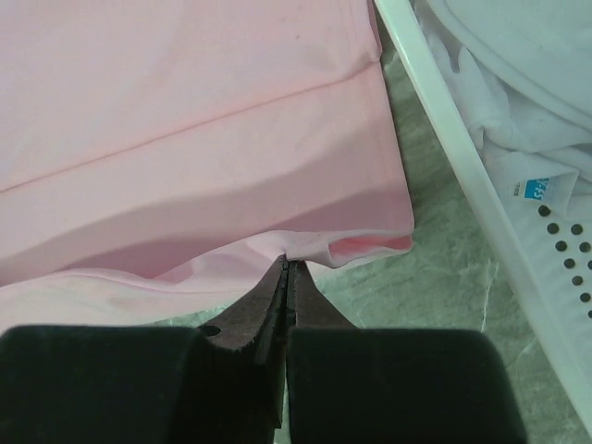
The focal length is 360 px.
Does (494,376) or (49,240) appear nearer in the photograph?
(494,376)

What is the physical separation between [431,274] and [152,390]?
225mm

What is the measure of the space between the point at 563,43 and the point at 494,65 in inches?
1.03

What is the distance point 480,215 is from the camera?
13.7 cm

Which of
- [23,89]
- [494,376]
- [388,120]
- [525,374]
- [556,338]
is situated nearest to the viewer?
[494,376]

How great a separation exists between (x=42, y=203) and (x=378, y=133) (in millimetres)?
262

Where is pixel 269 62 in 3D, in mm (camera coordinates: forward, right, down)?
(221, -21, -96)

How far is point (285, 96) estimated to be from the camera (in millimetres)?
224

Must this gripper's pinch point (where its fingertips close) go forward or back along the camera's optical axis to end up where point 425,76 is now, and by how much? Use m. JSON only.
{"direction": "back", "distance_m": 0.020}

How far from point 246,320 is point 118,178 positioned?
8.84 inches

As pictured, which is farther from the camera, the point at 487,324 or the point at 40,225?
the point at 40,225

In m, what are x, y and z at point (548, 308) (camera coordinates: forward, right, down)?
(0.137, 0.093, 0.034)

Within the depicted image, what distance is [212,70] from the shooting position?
0.229 m

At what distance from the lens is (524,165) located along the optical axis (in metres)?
0.164

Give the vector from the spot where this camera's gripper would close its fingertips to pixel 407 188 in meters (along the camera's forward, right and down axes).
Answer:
(0.074, 0.069, -0.038)

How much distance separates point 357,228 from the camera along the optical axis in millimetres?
234

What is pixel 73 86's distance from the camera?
0.252 metres

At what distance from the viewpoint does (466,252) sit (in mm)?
225

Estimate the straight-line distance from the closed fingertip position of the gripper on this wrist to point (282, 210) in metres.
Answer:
0.097

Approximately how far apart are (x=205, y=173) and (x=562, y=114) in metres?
0.204

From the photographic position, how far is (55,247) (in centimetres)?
29.1

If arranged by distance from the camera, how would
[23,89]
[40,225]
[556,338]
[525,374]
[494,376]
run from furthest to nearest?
[40,225] > [23,89] > [525,374] > [556,338] > [494,376]

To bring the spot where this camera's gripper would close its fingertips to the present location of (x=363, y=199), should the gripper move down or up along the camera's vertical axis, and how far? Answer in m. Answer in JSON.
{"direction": "up", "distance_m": 0.032}

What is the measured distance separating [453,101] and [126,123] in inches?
8.40

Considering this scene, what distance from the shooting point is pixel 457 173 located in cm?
13.5

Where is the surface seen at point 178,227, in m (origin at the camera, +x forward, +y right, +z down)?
(0.263, -0.091, 0.005)

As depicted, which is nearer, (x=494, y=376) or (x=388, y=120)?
(x=494, y=376)
